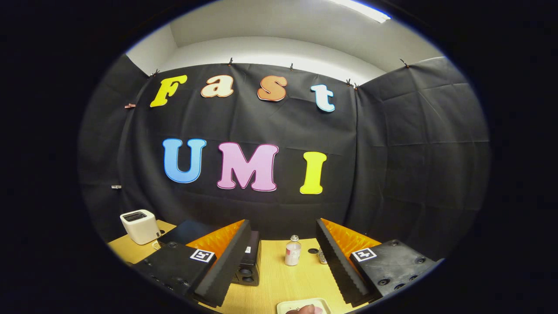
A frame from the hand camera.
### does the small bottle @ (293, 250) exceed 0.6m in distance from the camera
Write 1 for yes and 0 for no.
0

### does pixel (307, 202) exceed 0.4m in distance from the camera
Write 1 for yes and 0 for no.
1

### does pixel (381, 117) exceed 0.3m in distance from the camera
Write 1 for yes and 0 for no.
1

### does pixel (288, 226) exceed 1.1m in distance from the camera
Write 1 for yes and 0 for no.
0

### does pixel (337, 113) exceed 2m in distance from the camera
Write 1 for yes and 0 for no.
0

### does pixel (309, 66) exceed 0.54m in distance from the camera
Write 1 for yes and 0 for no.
1

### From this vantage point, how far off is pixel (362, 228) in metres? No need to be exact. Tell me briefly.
Maybe 0.83m.

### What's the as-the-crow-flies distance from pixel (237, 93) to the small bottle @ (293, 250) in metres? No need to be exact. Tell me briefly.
About 1.02m apart.

